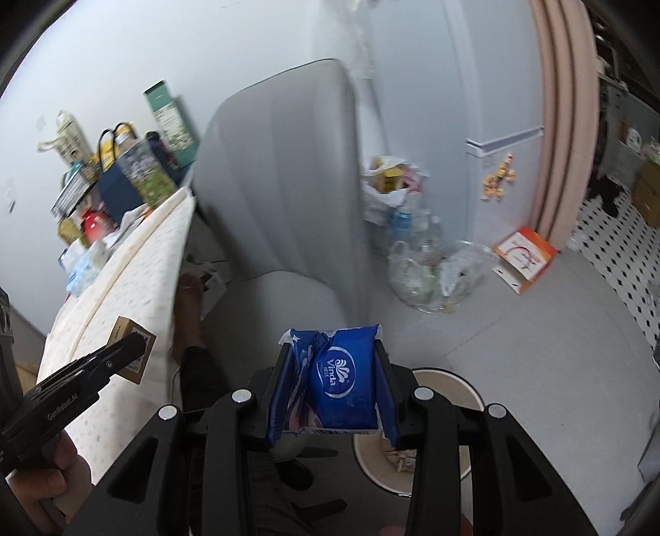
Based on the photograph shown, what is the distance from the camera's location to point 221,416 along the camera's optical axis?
6.3 cm

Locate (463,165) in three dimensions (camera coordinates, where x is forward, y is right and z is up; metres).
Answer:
(0.654, 0.417, 0.369)

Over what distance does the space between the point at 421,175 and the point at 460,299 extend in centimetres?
50.4

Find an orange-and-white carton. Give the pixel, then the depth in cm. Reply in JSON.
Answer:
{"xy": [524, 260], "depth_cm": 80.0}

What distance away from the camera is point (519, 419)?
1.893ft

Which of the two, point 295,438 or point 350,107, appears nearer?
point 350,107

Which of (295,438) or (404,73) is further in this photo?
(404,73)

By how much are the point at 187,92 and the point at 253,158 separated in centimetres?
57.8

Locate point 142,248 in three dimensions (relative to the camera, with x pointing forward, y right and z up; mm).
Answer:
(392, -367, 66)

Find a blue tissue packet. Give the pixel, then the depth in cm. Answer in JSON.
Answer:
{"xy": [340, 379], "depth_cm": 10.0}

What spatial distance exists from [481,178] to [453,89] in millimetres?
284

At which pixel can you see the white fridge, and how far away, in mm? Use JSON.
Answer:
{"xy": [503, 165], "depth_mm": 609}

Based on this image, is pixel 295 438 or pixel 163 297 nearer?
pixel 163 297

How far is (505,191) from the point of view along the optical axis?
69.5 centimetres

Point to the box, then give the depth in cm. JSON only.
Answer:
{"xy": [121, 330], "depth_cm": 14.5}

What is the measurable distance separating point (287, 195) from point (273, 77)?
0.265 metres

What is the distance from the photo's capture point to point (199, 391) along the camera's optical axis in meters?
0.413

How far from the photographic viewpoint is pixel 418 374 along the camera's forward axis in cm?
43.2

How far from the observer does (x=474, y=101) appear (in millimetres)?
448

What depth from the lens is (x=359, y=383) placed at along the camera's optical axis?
0.098 meters

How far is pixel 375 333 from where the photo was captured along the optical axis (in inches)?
4.59

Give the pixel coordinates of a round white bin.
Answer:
(440, 386)
